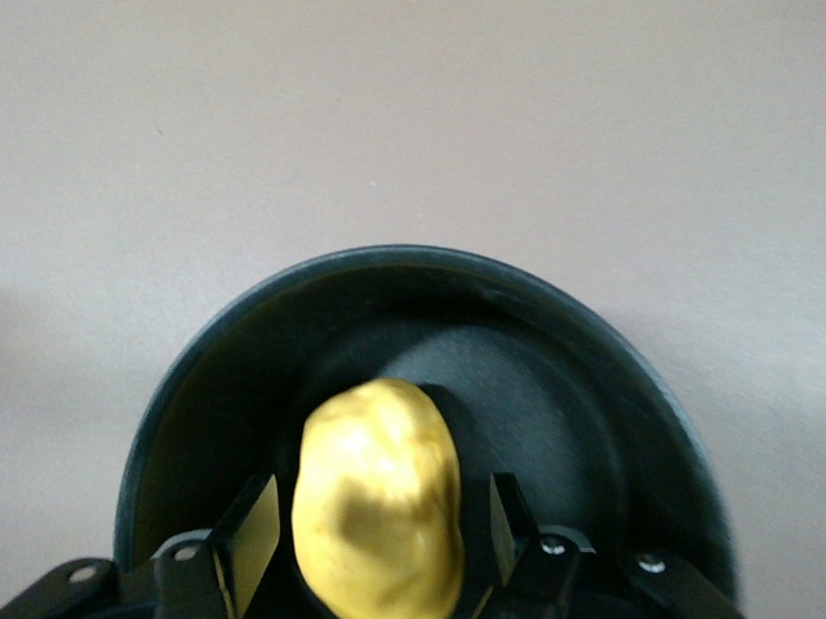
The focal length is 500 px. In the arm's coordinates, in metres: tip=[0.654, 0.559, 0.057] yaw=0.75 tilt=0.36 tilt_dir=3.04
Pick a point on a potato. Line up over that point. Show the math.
Potato: pixel (377, 495)
Going straight down, the gripper lands at: (387, 490)
Error right in the picture ≈ -0.004 m
Error up in the picture ≈ -0.002 m
Picture right, in the arm's axes = (cos(yaw), sin(yaw)) = (cos(0.75), sin(0.75)) = (0.732, 0.682)
Picture up, in the arm's axes = (-sin(yaw), cos(yaw)) = (-0.682, 0.732)
Move = error right · picture right + error up · picture up = -0.004 · (0.732, 0.682) + (-0.002) · (-0.682, 0.732) = (-0.002, -0.004) m
New position = tip + move = (0.654, 0.559) + (-0.002, -0.004) = (0.652, 0.555) m
Distance to move = √((-0.002)² + (-0.004)²) = 0.004 m
Lined up already (within 0.02 m)? 0.004 < 0.02, so yes
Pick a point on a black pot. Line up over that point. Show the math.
Black pot: pixel (555, 374)
Going straight down, the gripper lands at: (387, 490)
Error right in the picture ≈ 0.058 m
Error up in the picture ≈ 0.039 m
Picture right, in the arm's axes = (cos(yaw), sin(yaw)) = (cos(0.75), sin(0.75)) = (0.732, 0.682)
Picture up, in the arm's axes = (-sin(yaw), cos(yaw)) = (-0.682, 0.732)
Move = error right · picture right + error up · picture up = 0.058 · (0.732, 0.682) + 0.039 · (-0.682, 0.732) = (0.016, 0.068) m
New position = tip + move = (0.654, 0.559) + (0.016, 0.068) = (0.670, 0.627) m
Distance to move = √(0.016² + 0.068²) = 0.070 m
Lined up already (within 0.02 m)? 0.070 ≥ 0.02, so no
